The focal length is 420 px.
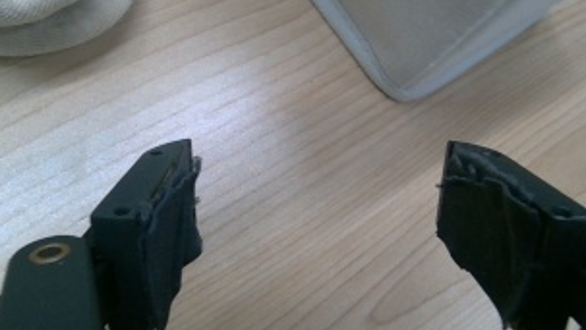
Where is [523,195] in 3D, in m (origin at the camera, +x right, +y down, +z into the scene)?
(0.041, 0.006, 0.077)

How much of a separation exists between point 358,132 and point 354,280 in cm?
5.4

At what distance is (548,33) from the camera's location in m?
0.198

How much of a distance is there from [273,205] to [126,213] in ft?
0.251

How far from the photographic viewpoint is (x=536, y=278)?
73 mm

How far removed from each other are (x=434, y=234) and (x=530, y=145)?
6.2 cm

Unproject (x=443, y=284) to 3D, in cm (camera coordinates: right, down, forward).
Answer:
(5.4, 4.3, 15.2)

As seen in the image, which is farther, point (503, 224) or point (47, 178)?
point (47, 178)

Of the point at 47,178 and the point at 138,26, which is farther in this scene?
the point at 138,26

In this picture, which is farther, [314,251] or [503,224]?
[314,251]

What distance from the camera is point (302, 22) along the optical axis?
0.165m

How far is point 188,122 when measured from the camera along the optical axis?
0.143 metres

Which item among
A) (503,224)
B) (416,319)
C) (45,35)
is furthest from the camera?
(416,319)

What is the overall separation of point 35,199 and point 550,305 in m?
0.134

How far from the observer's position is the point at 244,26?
0.520 feet

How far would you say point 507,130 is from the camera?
17.7cm

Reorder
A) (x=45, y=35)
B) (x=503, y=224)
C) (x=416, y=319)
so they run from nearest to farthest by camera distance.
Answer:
(x=503, y=224)
(x=45, y=35)
(x=416, y=319)

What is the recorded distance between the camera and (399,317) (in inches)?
5.71

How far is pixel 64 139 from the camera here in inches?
5.18

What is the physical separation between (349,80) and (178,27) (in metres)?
0.067

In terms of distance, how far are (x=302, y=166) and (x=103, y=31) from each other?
84 mm

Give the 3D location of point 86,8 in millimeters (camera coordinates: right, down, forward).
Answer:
(-64, -49, 127)

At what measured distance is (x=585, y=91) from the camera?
0.639 feet
